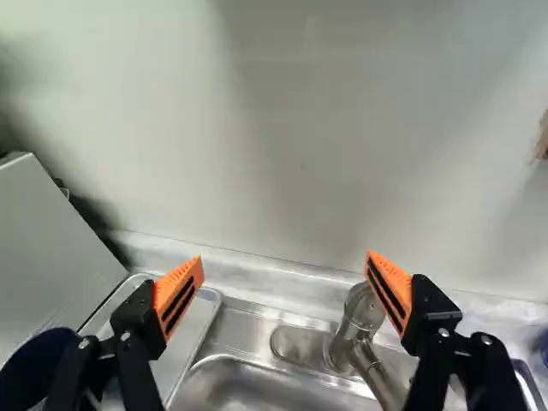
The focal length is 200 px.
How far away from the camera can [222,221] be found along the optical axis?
37.4cm

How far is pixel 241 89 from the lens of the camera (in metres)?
0.228

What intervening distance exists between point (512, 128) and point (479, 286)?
26.4cm

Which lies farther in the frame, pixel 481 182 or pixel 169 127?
pixel 169 127

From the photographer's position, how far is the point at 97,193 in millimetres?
411

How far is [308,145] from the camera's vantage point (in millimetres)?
250

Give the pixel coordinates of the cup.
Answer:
(33, 369)

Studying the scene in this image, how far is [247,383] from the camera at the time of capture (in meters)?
0.346

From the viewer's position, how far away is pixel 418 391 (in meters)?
0.080

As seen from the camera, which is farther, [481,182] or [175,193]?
[175,193]

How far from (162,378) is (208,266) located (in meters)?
0.195

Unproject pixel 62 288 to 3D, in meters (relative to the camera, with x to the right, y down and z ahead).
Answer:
(-0.370, 0.127, 0.334)

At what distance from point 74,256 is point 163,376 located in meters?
0.257

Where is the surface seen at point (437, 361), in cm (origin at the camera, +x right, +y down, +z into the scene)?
(7.0, 6.7, 9.0)

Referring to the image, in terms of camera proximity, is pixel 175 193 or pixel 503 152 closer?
pixel 503 152

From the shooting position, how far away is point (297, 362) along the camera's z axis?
346 mm

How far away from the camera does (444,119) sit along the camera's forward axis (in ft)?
0.659

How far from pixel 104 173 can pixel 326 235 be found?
1.352 feet
